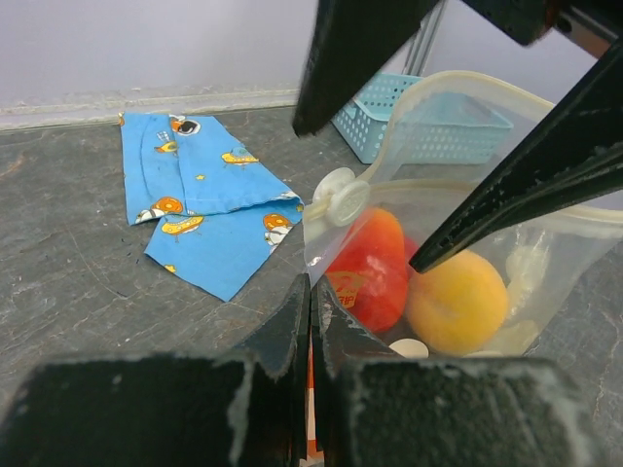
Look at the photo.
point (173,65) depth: 60.5 centimeters
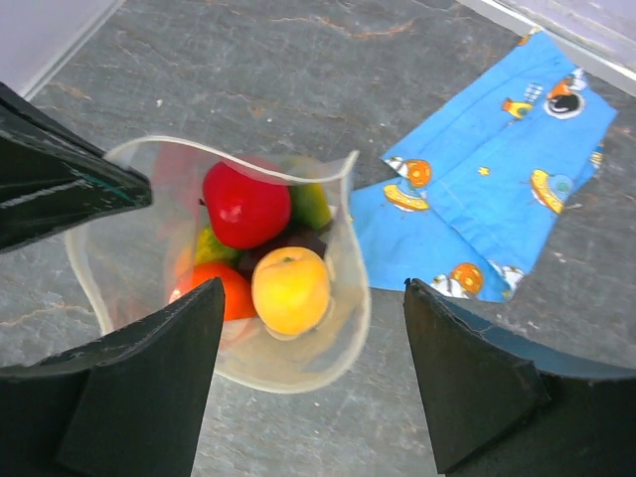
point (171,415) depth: 9.6 centimeters
